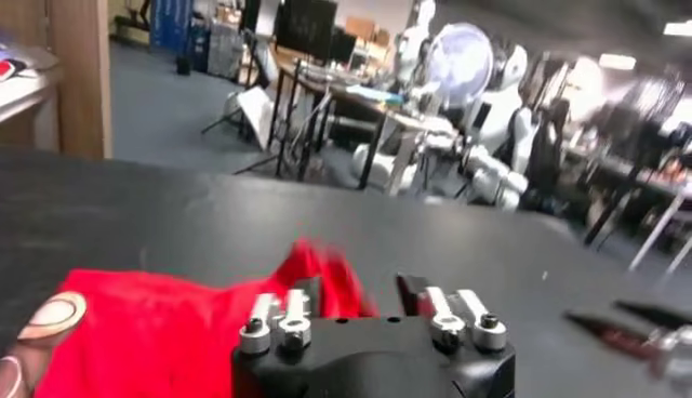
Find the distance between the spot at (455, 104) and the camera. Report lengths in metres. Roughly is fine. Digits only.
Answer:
1.7
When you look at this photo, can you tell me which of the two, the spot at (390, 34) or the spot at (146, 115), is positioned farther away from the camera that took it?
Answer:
spot at (390, 34)
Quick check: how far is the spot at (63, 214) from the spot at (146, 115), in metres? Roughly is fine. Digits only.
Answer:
3.3
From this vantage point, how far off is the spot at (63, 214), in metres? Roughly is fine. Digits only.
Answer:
0.4
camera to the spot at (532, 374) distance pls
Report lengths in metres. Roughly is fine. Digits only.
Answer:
0.4
